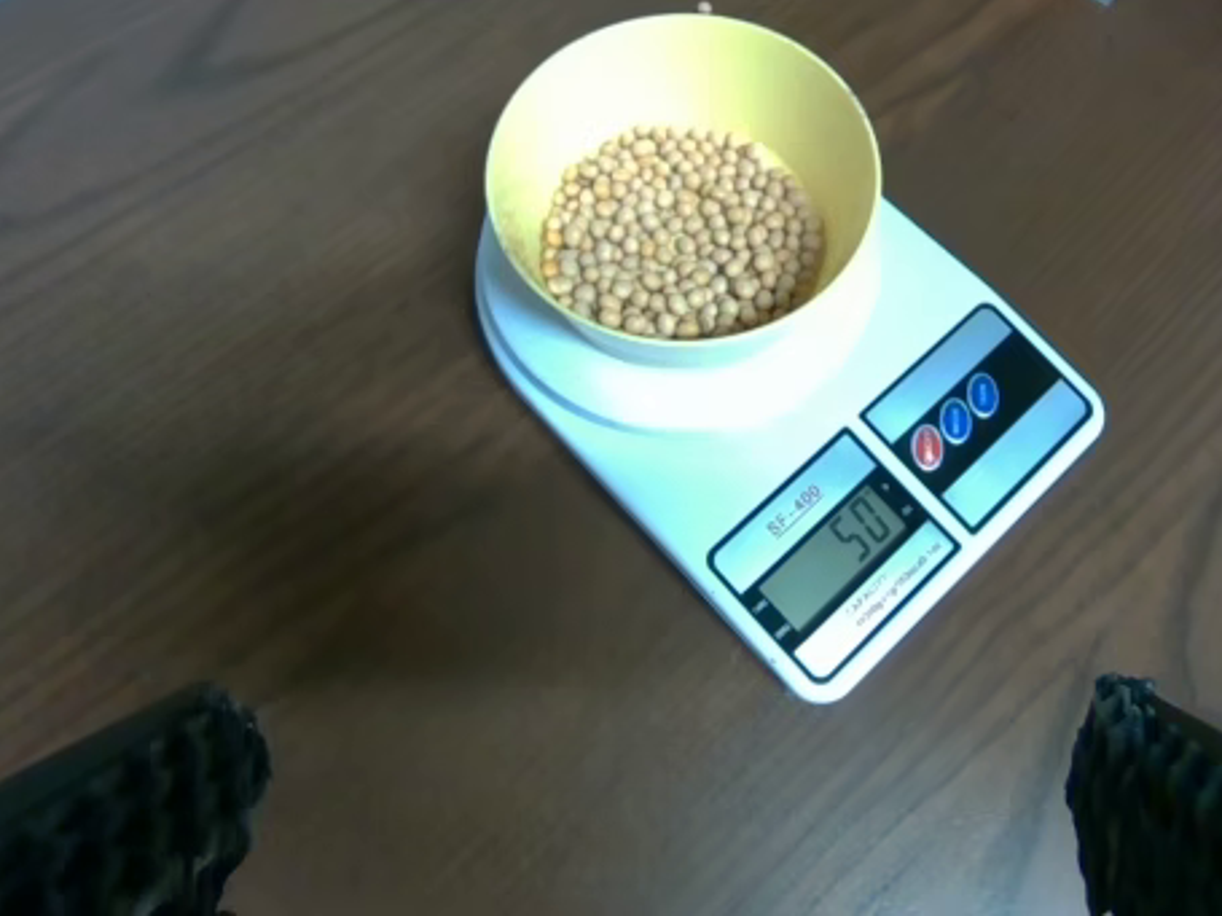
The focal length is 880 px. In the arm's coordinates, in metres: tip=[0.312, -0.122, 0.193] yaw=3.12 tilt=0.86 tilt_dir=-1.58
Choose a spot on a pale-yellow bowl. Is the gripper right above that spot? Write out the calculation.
Pale-yellow bowl: at (680, 71)
Going straight down, the gripper lands at: (678, 784)
Gap right in the picture ≈ 0.000 m
Gap up in the picture ≈ 0.224 m
Picture right, in the arm's axes = (cos(yaw), sin(yaw)) = (cos(3.12), sin(3.12)) = (-1.000, 0.022)
Picture up, in the arm's axes = (-sin(yaw), cos(yaw)) = (-0.022, -1.000)
Move = gap right × picture right + gap up × picture up = 0.000 × (-1.000, 0.022) + 0.224 × (-0.022, -1.000) = (-0.005, -0.224) m
Target = tip + move = (0.312, -0.122) + (-0.005, -0.224) = (0.307, -0.346) m
Length of the move = √((-0.005)² + (-0.224)²) = 0.224 m
Lined up (within 0.02 m)? 0.224 ≥ 0.02, so no
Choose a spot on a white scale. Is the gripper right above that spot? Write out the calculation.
White scale: at (823, 468)
Going straight down, the gripper lands at: (678, 784)
Gap right in the picture ≈ 0.048 m
Gap up in the picture ≈ 0.098 m
Picture right, in the arm's axes = (cos(yaw), sin(yaw)) = (cos(3.12), sin(3.12)) = (-1.000, 0.022)
Picture up, in the arm's axes = (-sin(yaw), cos(yaw)) = (-0.022, -1.000)
Move = gap right × picture right + gap up × picture up = 0.048 × (-1.000, 0.022) + 0.098 × (-0.022, -1.000) = (-0.050, -0.097) m
Target = tip + move = (0.312, -0.122) + (-0.050, -0.097) = (0.262, -0.219) m
Length of the move = √((-0.050)² + (-0.097)²) = 0.109 m
Lined up (within 0.02 m)? 0.109 ≥ 0.02, so no
